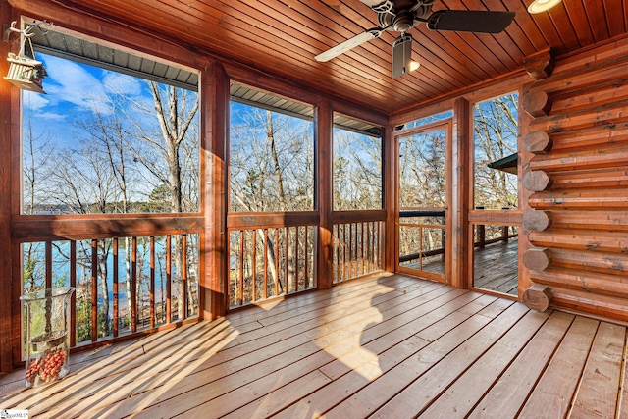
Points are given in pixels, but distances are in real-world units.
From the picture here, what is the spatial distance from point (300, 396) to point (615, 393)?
1.87 metres

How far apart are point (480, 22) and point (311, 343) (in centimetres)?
257

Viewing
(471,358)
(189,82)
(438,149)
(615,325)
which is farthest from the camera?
(438,149)

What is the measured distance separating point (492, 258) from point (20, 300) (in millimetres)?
6611

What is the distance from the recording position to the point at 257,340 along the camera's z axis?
2.23 m

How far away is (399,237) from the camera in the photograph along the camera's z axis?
14.8 feet

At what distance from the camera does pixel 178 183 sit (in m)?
4.28

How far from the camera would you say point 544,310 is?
277 cm

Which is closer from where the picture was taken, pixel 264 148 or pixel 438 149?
pixel 438 149

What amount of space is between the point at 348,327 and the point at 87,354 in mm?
2140

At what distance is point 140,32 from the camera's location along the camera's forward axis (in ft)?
7.62

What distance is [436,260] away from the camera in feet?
15.1

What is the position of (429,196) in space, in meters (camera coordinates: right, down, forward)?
(1.81, -0.20, 4.12)

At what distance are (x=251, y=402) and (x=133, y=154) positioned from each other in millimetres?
3746

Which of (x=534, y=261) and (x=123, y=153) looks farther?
(x=123, y=153)

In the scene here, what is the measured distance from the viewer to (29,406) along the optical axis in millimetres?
1499

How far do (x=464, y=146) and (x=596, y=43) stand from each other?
1.46 m

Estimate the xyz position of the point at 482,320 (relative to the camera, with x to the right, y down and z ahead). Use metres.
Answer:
(1.67, 1.10, 2.60)

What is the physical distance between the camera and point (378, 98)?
394 cm

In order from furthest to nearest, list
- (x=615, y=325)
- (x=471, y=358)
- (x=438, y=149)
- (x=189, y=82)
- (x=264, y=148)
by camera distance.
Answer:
(x=264, y=148) > (x=438, y=149) > (x=189, y=82) > (x=615, y=325) > (x=471, y=358)

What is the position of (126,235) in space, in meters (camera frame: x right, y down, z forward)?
(-1.63, 0.23, 2.28)

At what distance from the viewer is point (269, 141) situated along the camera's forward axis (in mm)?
5082

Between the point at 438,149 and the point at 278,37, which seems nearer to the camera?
the point at 278,37
